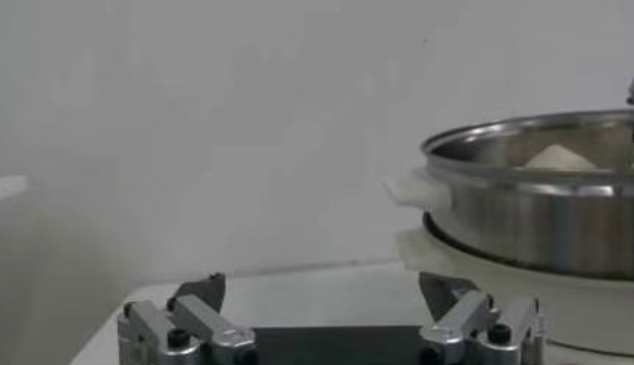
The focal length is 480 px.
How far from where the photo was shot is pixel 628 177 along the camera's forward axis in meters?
0.300

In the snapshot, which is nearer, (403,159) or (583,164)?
(583,164)

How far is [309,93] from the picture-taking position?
2.340ft

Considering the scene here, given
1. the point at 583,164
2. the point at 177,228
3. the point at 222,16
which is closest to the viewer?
the point at 583,164

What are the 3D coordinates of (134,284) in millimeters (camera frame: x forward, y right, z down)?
(779, -298, 166)

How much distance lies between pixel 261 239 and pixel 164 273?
169 mm

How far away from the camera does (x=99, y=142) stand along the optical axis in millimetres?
732

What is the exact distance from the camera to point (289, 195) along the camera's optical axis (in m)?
0.745

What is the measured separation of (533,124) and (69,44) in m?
0.650

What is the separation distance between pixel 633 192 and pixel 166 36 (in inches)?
24.25

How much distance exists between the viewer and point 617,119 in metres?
0.535

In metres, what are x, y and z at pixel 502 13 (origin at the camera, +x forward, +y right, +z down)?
(0.686, 0.262, -0.239)

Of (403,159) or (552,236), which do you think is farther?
(403,159)

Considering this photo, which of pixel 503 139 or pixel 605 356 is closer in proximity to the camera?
pixel 605 356

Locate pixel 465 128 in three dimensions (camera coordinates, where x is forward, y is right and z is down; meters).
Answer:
(0.539, 0.164, -0.059)

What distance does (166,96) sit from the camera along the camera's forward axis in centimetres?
71.6

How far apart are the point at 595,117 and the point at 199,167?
20.87 inches

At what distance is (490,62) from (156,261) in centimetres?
59.4

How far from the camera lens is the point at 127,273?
2.543 feet

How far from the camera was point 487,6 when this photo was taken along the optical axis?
684 millimetres

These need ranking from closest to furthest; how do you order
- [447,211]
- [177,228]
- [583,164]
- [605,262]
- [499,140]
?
[605,262] → [447,211] → [583,164] → [499,140] → [177,228]

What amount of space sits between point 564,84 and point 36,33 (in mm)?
784

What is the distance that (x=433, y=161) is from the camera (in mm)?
411
